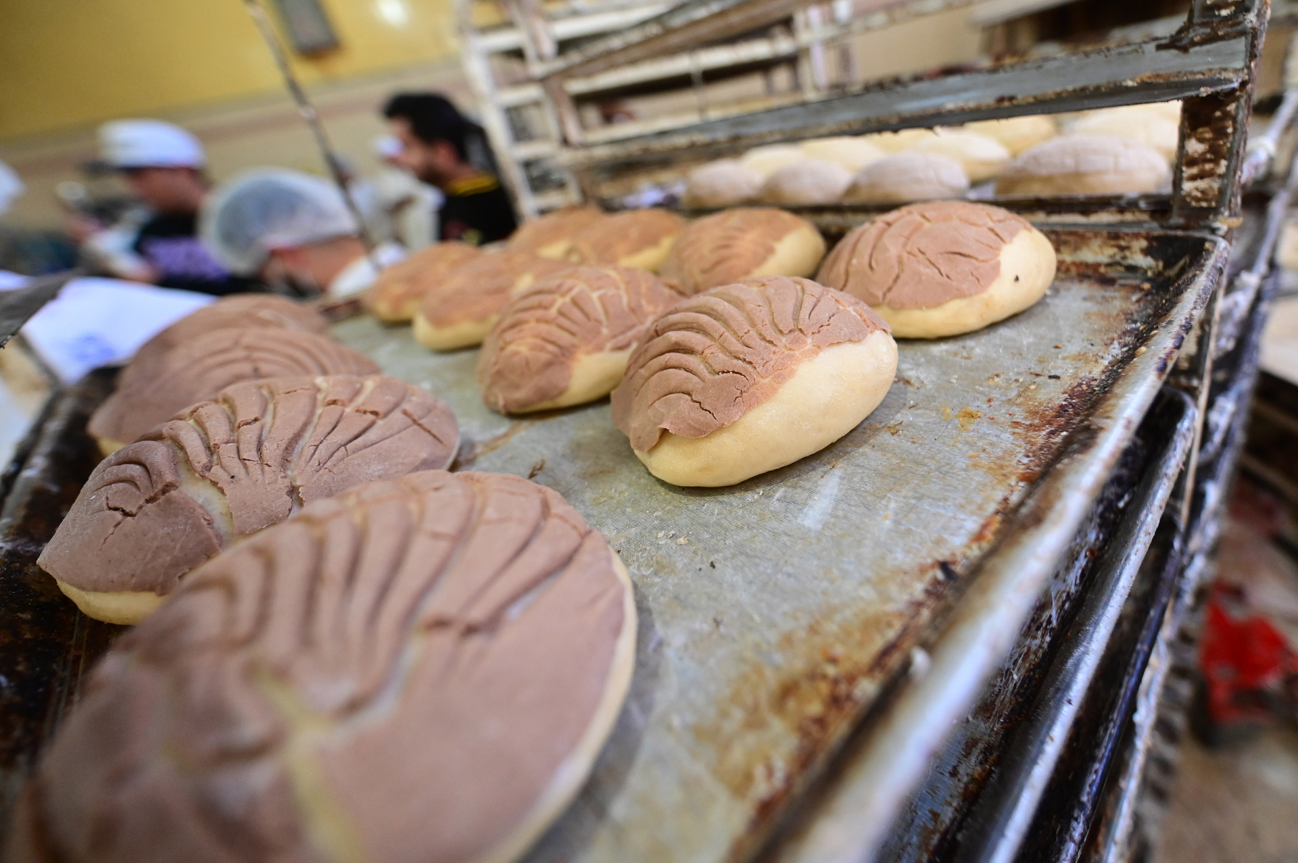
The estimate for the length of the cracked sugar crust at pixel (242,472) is 12.5 centimetres.
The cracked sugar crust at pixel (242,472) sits 19.7 centimetres from the camera.
